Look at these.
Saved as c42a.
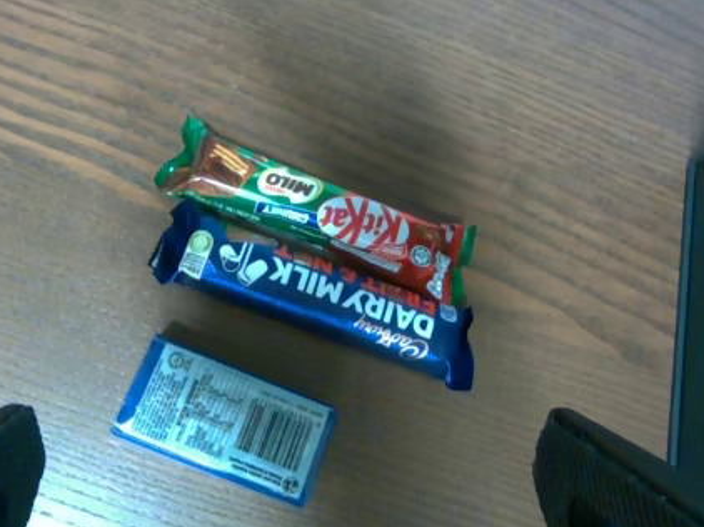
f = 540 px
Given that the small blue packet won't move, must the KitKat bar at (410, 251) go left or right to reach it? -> Left.
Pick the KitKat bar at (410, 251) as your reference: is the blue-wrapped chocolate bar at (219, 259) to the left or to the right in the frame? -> Left.
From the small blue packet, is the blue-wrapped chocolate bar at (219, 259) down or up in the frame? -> Up.
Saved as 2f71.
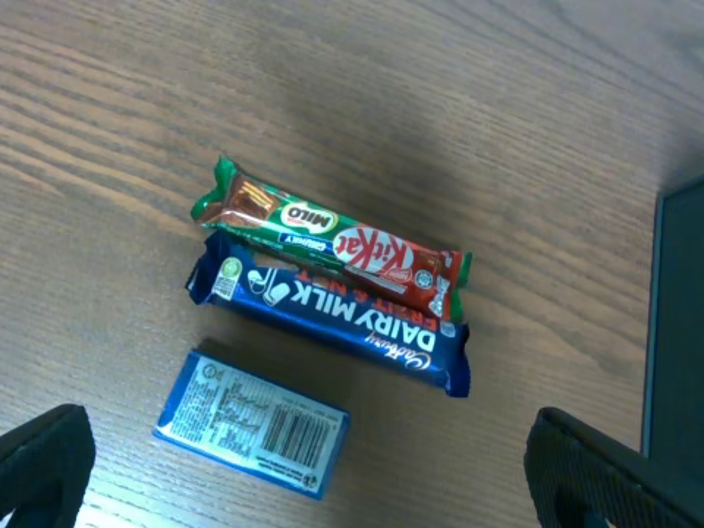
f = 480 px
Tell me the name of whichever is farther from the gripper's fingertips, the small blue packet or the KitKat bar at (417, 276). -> The KitKat bar.
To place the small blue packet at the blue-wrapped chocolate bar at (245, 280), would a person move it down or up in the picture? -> Up.
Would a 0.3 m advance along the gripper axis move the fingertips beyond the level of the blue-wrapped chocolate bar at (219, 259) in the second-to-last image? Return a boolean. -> True
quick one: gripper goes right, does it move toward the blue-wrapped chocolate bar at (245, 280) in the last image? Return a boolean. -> False
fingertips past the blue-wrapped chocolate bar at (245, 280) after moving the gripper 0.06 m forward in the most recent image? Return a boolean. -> False
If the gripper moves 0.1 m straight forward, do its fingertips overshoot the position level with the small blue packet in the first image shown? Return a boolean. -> True
